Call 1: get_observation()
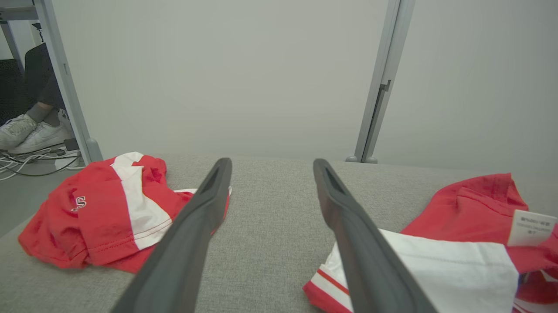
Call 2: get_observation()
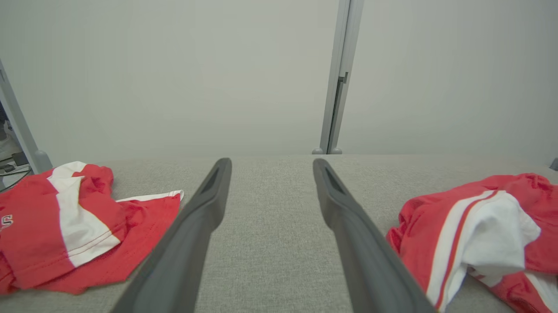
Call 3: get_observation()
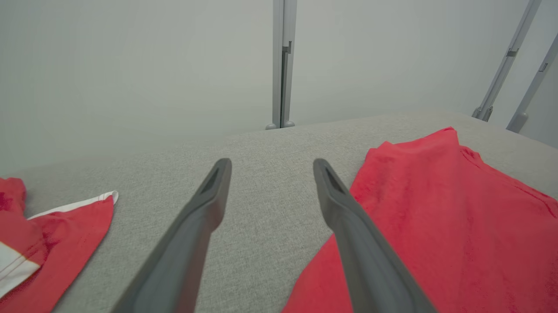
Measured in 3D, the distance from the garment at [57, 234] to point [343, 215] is 10.9 inches.
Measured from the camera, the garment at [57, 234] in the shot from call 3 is 7.8 inches away.
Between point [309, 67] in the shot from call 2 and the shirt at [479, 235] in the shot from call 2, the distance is 22.4 inches.
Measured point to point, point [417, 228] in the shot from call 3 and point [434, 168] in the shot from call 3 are 4.1 inches apart.
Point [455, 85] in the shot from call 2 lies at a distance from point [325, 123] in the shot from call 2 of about 17.5 inches.
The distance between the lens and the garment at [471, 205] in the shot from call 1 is 10.0 inches.
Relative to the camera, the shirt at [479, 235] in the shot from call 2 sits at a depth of 7.0 inches.
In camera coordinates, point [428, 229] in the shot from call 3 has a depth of 7.3 inches.
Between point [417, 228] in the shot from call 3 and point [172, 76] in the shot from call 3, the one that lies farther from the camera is point [172, 76] in the shot from call 3.
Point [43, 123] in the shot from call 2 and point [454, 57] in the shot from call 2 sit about 52.1 inches from each other.
